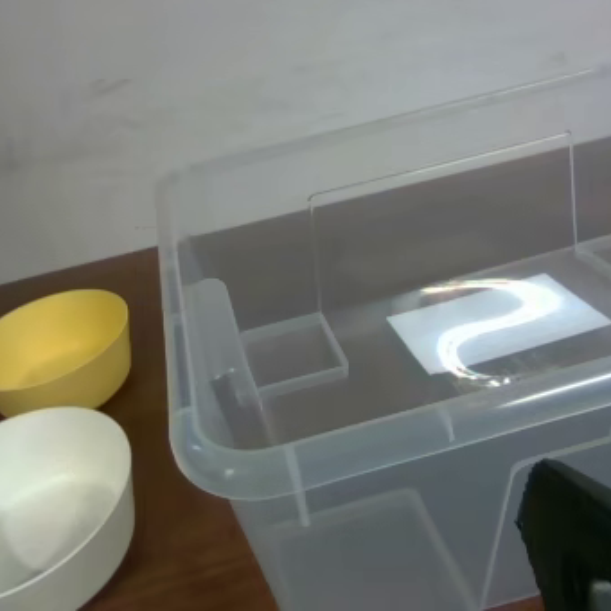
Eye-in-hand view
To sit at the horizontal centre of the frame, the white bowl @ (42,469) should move right.
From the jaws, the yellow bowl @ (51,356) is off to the left as seen in the photo.
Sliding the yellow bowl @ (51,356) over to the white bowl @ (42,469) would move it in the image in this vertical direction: down.
